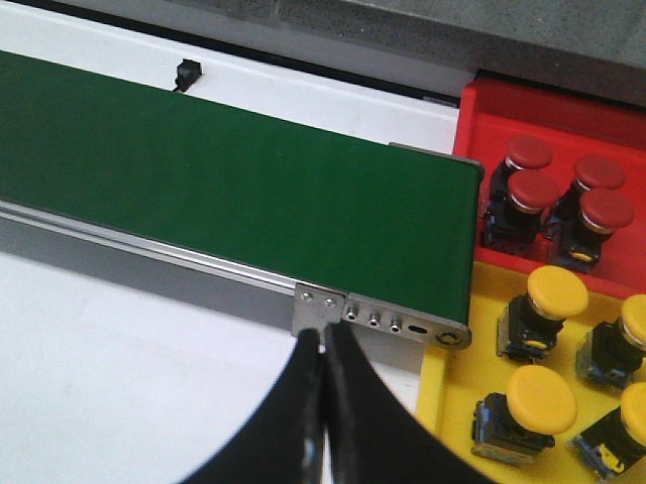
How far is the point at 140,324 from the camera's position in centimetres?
36.4

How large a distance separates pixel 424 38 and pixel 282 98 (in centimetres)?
16.1

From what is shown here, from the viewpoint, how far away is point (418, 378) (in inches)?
13.92

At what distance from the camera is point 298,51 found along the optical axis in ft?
1.877

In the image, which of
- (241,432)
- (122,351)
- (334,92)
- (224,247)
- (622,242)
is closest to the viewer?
(241,432)

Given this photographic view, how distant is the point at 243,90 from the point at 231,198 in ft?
0.785

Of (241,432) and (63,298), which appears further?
(63,298)

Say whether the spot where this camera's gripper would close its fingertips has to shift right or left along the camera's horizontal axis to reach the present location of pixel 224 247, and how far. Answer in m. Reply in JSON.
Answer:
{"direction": "left", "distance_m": 0.066}

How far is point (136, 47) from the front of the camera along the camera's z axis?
0.586 metres

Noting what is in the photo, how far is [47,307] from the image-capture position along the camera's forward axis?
368 millimetres

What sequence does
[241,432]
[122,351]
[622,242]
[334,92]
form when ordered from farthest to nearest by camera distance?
[334,92] > [622,242] > [122,351] > [241,432]

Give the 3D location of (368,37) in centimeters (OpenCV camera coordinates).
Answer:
(5.1, -20.1, 52.2)

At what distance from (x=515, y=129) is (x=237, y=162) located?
0.322m

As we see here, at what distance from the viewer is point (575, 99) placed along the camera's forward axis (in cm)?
52.4

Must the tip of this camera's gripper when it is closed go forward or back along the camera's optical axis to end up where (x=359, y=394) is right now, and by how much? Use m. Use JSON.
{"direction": "back", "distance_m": 0.035}

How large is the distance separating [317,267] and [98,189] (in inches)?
6.48

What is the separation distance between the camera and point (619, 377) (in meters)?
0.342

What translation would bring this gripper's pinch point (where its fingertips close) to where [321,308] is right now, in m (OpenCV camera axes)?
(-0.002, 0.019, 0.210)

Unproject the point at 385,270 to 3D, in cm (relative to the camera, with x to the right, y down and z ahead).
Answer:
(4.3, 2.6, 32.5)

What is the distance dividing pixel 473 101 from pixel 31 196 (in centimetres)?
41.1

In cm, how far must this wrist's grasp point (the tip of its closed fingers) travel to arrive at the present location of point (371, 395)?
3.6

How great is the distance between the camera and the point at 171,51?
1.918ft

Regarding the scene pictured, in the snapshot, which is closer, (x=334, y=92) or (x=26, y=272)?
(x=26, y=272)

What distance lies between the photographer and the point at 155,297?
0.379 m

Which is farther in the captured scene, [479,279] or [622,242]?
[622,242]

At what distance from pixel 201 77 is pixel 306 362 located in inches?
20.64

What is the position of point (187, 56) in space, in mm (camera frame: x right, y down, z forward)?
(-154, -202, 581)
